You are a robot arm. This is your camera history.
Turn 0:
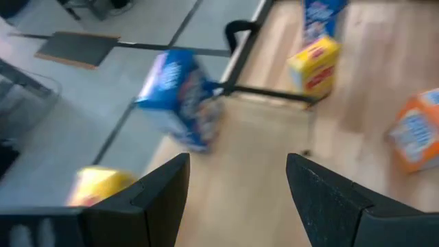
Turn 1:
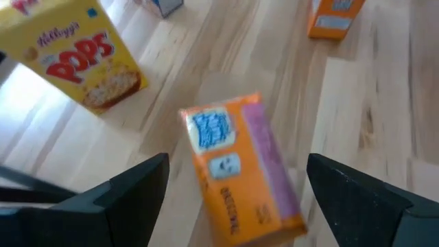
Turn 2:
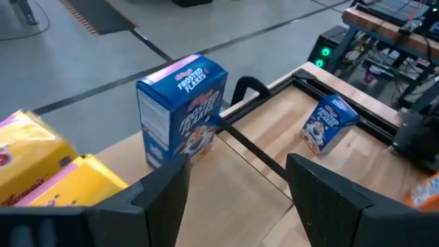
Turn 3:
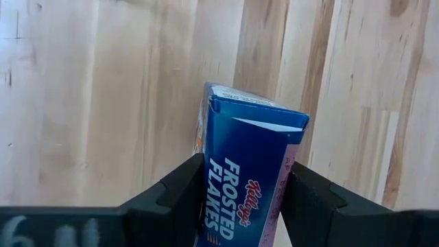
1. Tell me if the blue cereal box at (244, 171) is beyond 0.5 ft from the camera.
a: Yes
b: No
b
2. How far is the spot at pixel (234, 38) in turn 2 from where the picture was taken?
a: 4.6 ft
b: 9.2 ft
b
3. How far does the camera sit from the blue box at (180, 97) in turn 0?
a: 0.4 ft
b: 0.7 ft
b
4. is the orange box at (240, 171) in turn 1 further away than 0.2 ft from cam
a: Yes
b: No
a
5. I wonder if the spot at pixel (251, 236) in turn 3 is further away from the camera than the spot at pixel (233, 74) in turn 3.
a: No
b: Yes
a
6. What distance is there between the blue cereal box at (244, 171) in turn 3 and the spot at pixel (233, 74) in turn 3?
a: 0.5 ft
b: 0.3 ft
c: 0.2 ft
a
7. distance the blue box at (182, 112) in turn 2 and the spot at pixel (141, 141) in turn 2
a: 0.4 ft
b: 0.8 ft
a
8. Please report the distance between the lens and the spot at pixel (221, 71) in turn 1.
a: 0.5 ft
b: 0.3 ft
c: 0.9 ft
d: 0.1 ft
c
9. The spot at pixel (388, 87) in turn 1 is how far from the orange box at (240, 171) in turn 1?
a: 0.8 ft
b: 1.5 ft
a
